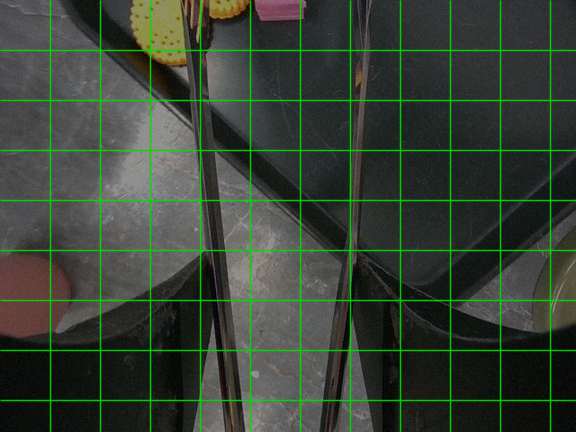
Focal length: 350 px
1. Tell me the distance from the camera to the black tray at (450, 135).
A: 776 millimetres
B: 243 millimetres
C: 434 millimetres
B
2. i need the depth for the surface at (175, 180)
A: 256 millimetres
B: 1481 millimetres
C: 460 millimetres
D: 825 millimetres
A
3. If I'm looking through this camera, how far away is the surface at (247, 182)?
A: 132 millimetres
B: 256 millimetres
B
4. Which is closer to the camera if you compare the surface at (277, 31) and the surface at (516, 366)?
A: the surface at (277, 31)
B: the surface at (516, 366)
B
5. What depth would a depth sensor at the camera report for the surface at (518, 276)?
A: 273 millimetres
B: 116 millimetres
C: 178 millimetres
A
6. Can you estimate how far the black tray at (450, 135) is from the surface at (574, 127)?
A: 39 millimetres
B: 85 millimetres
B
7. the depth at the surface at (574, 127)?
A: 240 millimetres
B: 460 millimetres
A
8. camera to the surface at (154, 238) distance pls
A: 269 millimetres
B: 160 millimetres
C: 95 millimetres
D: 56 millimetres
A
